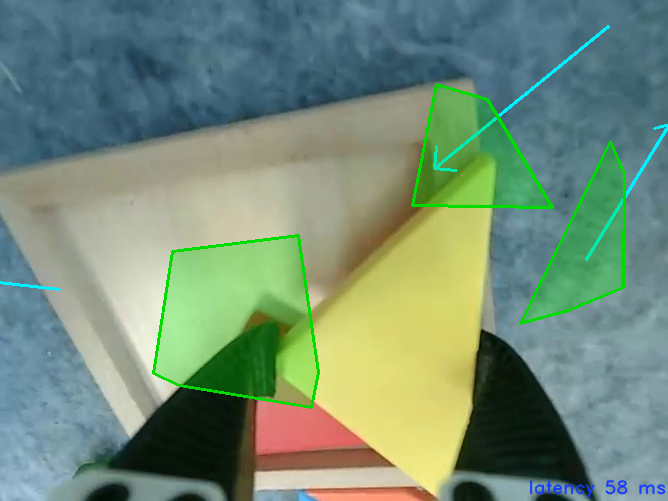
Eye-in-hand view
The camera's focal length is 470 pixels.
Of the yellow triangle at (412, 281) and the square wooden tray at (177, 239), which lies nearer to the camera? The yellow triangle is nearer.
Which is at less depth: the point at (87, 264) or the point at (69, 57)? The point at (69, 57) is nearer the lens.
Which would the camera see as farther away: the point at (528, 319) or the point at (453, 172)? The point at (528, 319) sits farther back.
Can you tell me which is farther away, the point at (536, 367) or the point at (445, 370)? The point at (536, 367) is the farther one.
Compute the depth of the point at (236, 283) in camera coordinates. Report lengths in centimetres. That's 13.1 centimeters.
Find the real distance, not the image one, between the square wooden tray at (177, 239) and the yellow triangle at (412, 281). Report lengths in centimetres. I'd say 6.5 centimeters.
